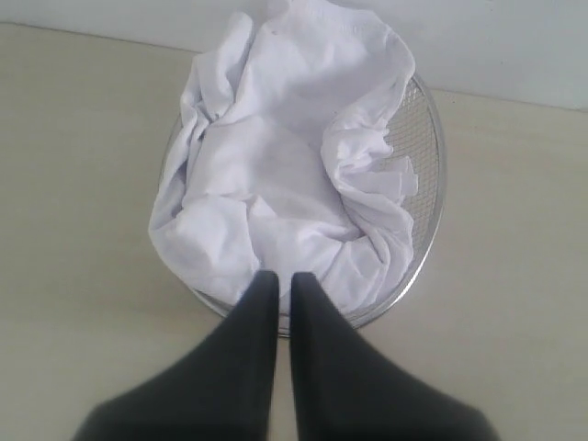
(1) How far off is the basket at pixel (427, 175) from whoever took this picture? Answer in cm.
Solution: around 38.8 centimetres
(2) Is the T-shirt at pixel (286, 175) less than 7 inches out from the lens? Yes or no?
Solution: no
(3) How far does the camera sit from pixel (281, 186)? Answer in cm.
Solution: around 33.7 centimetres
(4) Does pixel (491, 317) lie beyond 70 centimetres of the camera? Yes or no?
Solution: no
